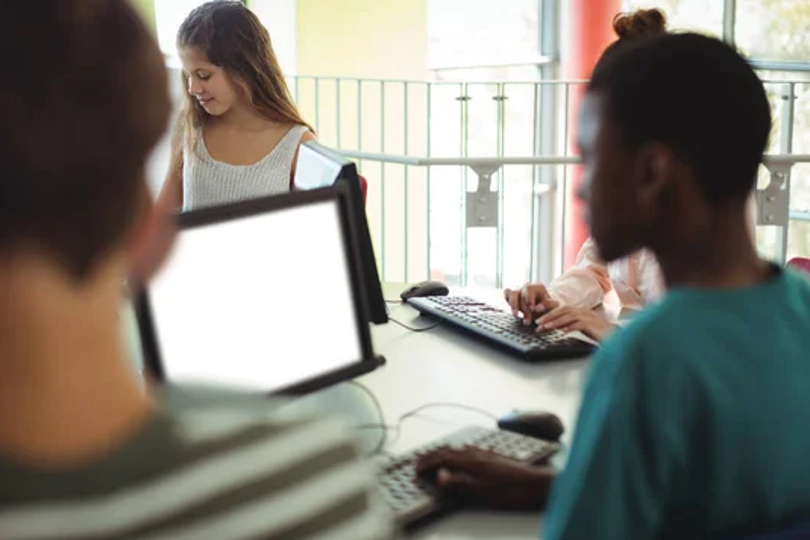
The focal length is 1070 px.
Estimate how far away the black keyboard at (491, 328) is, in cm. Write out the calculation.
Edge pixels: (411, 298), (580, 356)
Actual size ≈ 32.1 cm
Apparent size = √((580 − 411)² + (356 − 298)²) = 179 px
Distance = focal length × actual size / apparent size = 1070 × 32.1 / 179 = 191.9 cm
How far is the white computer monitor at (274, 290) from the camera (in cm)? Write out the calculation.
Edge pixels: (134, 301), (366, 303)
Actual size ≈ 31.3 cm
Apparent size = √((366 − 134)² + (303 − 301)²) = 232 px
Distance = focal length × actual size / apparent size = 1070 × 31.3 / 232 = 144.4 cm
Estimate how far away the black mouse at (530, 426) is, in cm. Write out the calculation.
Edge pixels: (499, 418), (563, 434)
Actual size ≈ 9.0 cm
Apparent size = √((563 − 499)² + (434 − 418)²) = 66 px
Distance = focal length × actual size / apparent size = 1070 × 9.0 / 66 = 145.9 cm
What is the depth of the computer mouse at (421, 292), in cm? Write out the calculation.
Edge pixels: (400, 296), (448, 287)
Actual size ≈ 10.1 cm
Apparent size = √((448 − 400)² + (296 − 287)²) = 49 px
Distance = focal length × actual size / apparent size = 1070 × 10.1 / 49 = 220.6 cm
